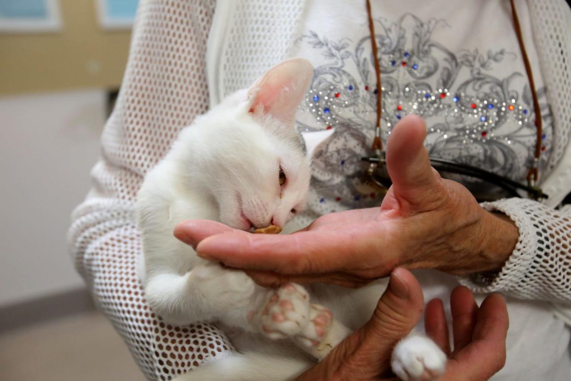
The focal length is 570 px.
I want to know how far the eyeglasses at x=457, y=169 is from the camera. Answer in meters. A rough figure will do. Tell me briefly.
Measured from the camera, the eyeglasses at x=457, y=169 is 0.37 meters away.
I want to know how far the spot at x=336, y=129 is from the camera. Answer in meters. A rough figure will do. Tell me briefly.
Measured from the camera, the spot at x=336, y=129 is 0.38 meters away.
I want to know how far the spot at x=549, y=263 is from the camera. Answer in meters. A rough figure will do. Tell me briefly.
Measured from the camera, the spot at x=549, y=263 is 0.34 meters away.
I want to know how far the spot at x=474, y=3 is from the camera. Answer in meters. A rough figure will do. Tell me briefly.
Measured from the camera, the spot at x=474, y=3 is 0.40 meters away.
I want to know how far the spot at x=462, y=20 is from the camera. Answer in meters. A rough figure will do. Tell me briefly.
Measured from the camera, the spot at x=462, y=20 is 0.40 meters away.
